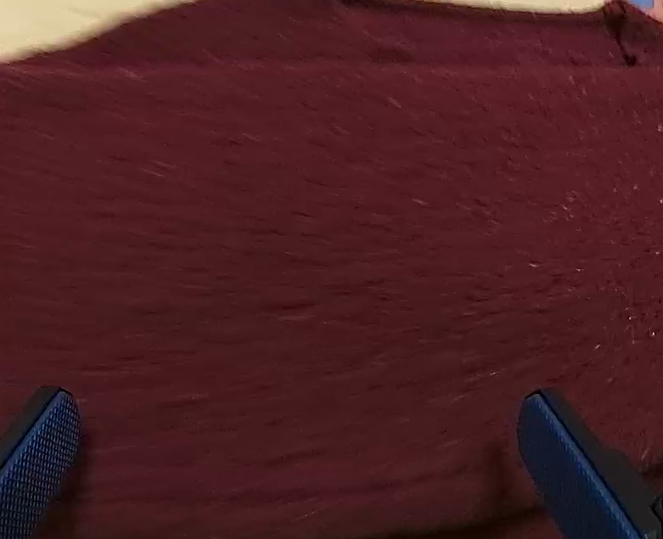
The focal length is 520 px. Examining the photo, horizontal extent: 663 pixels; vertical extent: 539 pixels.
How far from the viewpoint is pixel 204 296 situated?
0.133m

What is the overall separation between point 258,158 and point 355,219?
1.35 inches

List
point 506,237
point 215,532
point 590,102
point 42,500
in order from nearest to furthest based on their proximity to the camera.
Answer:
point 42,500 → point 215,532 → point 506,237 → point 590,102

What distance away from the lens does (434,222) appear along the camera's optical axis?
15.6 cm

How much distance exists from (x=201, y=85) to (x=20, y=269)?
0.081m

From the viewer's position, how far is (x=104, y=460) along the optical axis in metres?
0.112

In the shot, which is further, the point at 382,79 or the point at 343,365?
the point at 382,79

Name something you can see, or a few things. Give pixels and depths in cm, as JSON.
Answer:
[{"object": "dark red knitted sweater", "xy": [334, 244], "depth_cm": 14.7}]

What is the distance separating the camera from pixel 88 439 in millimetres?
113

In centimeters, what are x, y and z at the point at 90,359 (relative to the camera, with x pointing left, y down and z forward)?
(6.0, 2.3, 12.1)

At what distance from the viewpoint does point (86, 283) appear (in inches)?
5.03

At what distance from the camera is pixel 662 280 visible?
0.538 ft

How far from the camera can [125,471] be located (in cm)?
11.2

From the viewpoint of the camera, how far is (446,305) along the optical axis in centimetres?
14.6

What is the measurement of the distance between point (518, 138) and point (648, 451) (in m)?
0.116

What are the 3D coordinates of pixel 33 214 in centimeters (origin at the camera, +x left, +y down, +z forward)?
(8.4, -1.5, 13.0)

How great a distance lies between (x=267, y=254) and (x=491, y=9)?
0.158 metres

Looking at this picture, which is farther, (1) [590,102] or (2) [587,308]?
(1) [590,102]
